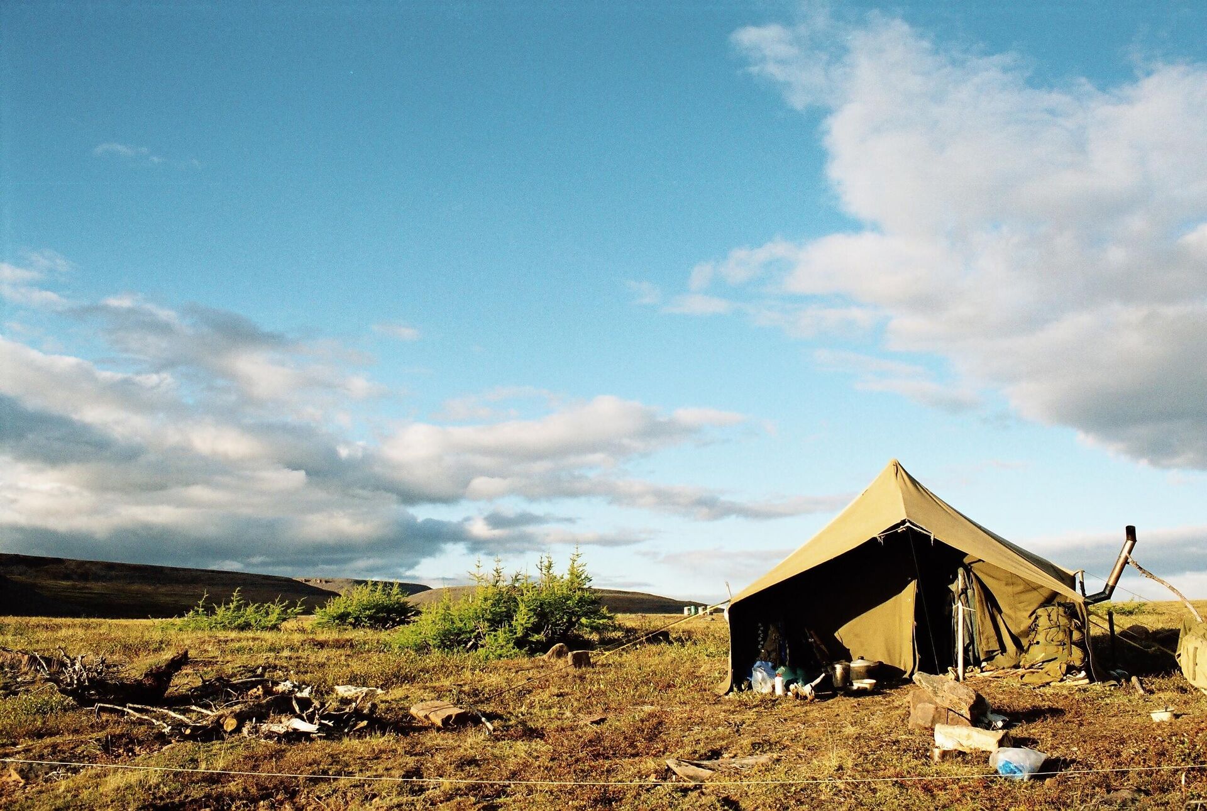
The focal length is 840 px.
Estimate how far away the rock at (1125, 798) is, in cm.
701.6
